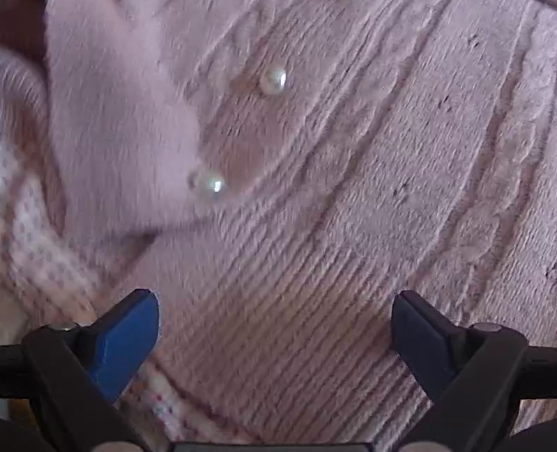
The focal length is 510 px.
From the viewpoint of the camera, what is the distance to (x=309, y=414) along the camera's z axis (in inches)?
6.07

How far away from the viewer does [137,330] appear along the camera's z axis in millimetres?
117

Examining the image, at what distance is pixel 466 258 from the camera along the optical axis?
0.595ft

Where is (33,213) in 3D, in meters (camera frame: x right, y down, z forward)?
(-0.100, -0.004, 0.198)

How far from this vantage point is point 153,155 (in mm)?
200

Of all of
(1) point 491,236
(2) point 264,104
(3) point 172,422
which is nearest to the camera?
(3) point 172,422

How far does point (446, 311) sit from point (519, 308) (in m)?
0.027

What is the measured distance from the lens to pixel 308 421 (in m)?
0.153

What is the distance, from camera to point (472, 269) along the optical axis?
178 mm

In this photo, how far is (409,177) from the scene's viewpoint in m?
0.203

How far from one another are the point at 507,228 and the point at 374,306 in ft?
0.201

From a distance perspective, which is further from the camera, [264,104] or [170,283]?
[264,104]

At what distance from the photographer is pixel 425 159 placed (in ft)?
0.677

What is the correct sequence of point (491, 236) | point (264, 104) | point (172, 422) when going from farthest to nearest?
point (264, 104), point (491, 236), point (172, 422)

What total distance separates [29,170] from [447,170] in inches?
6.89

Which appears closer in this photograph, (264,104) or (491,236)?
(491,236)

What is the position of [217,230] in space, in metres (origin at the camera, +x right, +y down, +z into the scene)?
(-0.023, 0.002, 0.197)

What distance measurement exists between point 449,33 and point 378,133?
0.081m

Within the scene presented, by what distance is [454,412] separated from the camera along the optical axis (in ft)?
0.226

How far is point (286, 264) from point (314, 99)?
0.080m

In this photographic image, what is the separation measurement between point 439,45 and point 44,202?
19.7 centimetres

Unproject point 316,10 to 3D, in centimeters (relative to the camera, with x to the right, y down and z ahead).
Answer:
(2.0, -11.0, 25.3)

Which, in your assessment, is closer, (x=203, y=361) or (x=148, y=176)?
(x=203, y=361)
